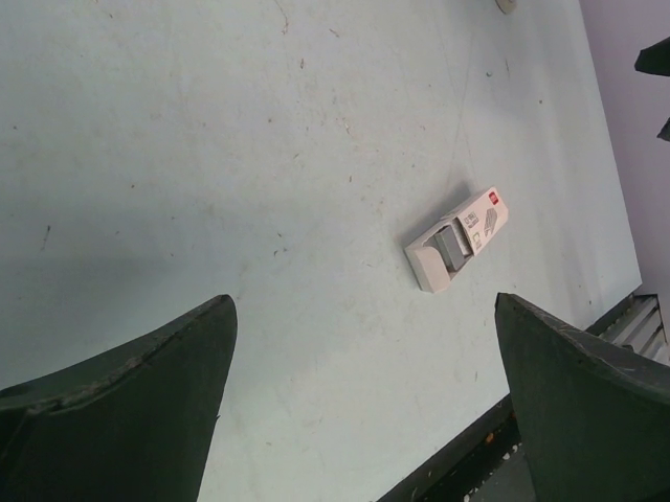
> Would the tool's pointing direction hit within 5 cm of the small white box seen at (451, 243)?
no
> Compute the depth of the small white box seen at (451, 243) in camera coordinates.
27.6 cm
